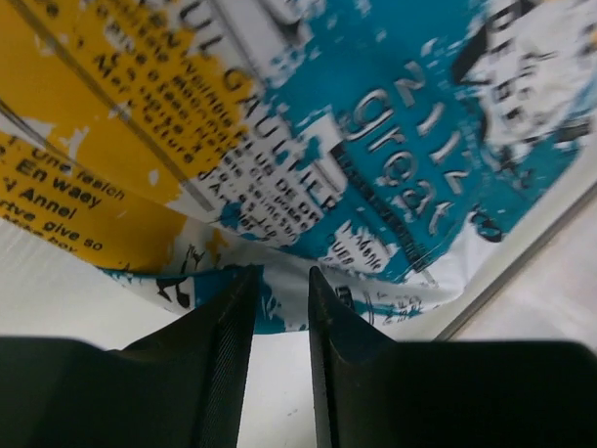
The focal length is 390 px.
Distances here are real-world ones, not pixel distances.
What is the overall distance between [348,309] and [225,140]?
0.06 metres

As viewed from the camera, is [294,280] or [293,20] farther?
[294,280]

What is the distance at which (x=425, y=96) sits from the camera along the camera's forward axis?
13.9 centimetres

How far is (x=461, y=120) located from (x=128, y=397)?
14.9cm

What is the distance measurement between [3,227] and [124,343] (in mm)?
76

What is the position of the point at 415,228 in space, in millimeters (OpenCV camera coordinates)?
(48, 2, 157)

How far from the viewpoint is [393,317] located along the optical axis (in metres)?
0.17

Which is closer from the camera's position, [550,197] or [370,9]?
[370,9]

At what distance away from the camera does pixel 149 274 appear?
13.0cm

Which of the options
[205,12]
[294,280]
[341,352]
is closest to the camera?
[341,352]

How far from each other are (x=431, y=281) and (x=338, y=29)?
0.375ft

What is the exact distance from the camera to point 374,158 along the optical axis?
0.14 meters

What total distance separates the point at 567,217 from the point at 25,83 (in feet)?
1.24

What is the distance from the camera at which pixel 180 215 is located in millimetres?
126

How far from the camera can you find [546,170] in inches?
7.12

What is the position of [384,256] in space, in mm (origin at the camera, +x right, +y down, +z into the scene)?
(35, 13, 158)

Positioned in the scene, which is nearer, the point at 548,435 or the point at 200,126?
the point at 548,435

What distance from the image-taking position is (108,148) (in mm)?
105

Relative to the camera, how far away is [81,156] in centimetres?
10.4

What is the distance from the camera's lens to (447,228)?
0.17 meters

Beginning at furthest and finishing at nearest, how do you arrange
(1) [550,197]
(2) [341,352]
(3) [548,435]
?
(1) [550,197] → (2) [341,352] → (3) [548,435]

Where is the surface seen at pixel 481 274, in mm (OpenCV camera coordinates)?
(148, 41, 310)
